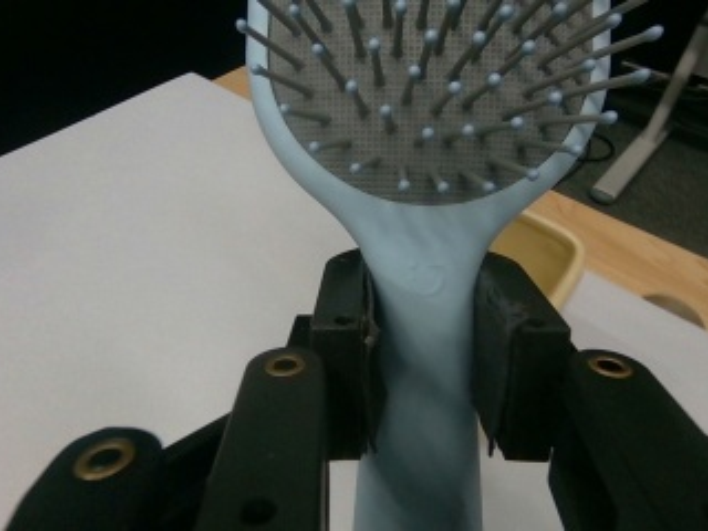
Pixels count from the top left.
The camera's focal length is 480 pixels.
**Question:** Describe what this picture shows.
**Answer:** A black gripper holds a light blue hairbrush by its handle above a white surface on a wooden table, with a cream-yellow container partly hidden behind it.

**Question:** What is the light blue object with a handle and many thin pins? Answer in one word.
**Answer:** Hairbrush

**Question:** What's the distance from my viewpoint to the spot at [54, 326]? Reply in plain English.
**Answer:** The camera sees the spot at [54, 326] at a depth of 331 mm.

**Question:** What distance is the hairbrush at pixel [423, 122] from the camera at? Reply in plain English.
**Answer:** Seen from the camera, the hairbrush at pixel [423, 122] lies at a depth of 85 mm.

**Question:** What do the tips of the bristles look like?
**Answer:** Each bristle ends in a small, rounded, light blue tip.

**Question:** In terms of depth, which comes first from the camera: the spot at [485, 498] or the spot at [153, 76]? Reply in plain English.
**Answer:** Of the spot at [485, 498] and the spot at [153, 76], the lower depth value goes to the spot at [485, 498].

